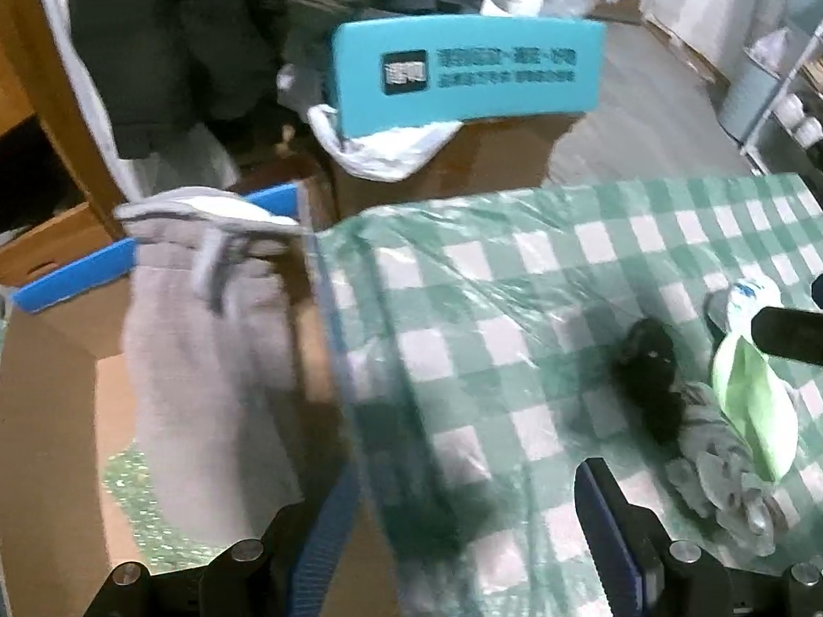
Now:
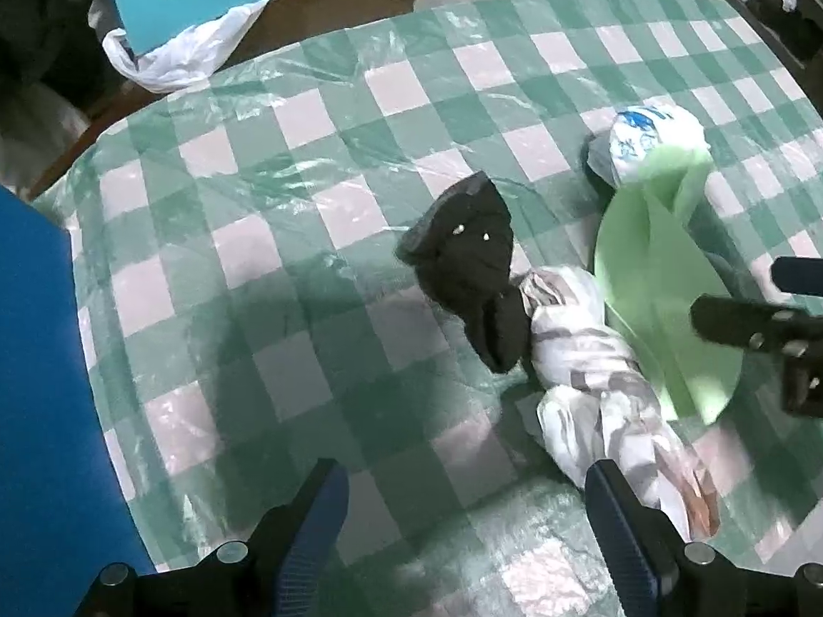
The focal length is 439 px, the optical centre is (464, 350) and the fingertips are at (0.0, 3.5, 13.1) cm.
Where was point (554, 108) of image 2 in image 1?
[688, 271]
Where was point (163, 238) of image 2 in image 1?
[440, 316]
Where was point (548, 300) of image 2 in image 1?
[693, 401]
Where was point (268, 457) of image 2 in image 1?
[519, 485]
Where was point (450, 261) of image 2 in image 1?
[640, 371]
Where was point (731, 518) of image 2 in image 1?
[785, 549]
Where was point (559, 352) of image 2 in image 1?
[700, 433]
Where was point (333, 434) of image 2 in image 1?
[560, 474]
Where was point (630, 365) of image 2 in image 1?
[739, 443]
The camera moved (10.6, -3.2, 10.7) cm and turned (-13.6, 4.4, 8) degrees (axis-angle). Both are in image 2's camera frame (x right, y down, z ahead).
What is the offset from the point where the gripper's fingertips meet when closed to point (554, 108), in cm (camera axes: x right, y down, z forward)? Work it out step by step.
Same point in image 1: (688, 271)
Lens distortion: too large to triangulate
Depth ≈ 24.3 cm
Right of the camera ≈ 5.7 cm
Down from the camera ≈ -15.4 cm
From the fingertips = (right, down, depth) − fingertips = (5.7, -15.4, 24.3) − (0.0, 3.5, 13.1) = (5.7, -18.9, 11.2) cm
Is that point where the fingertips would close? no
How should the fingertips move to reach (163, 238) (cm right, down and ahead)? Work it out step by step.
Same point in image 1: (440, 316)
Lens distortion: too large to triangulate
Depth ≈ 18.1 cm
Right of the camera ≈ -15.4 cm
Down from the camera ≈ -5.7 cm
From the fingertips = (right, down, depth) − fingertips = (-15.4, -5.7, 18.1) − (0.0, 3.5, 13.1) = (-15.4, -9.2, 5.0) cm
Is that point where the fingertips would close? no
